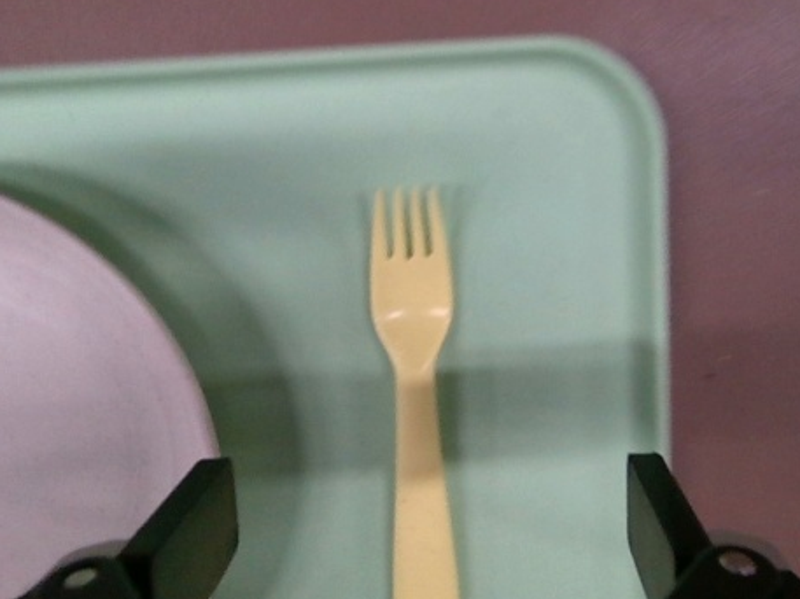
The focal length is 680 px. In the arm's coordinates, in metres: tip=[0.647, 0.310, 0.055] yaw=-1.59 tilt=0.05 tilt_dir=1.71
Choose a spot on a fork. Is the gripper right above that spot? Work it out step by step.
Fork: at (415, 412)
Spot straight below the gripper: (451, 383)
Error right in the picture ~ -0.011 m
Error up in the picture ~ -0.009 m
Picture right, in the arm's axes = (cos(yaw), sin(yaw)) = (cos(-1.59), sin(-1.59)) = (-0.019, -1.000)
Picture up, in the arm's axes = (-sin(yaw), cos(yaw)) = (1.000, -0.019)
Move = error right * picture right + error up * picture up = -0.011 * (-0.019, -1.000) + (-0.009) * (1.000, -0.019) = (-0.009, 0.011) m
New position = tip + move = (0.647, 0.310) + (-0.009, 0.011) = (0.638, 0.321) m
Distance to move = sqrt((-0.009)**2 + 0.011**2) = 0.014 m
Lined up (within 0.02 m)? 0.014 < 0.02, so yes
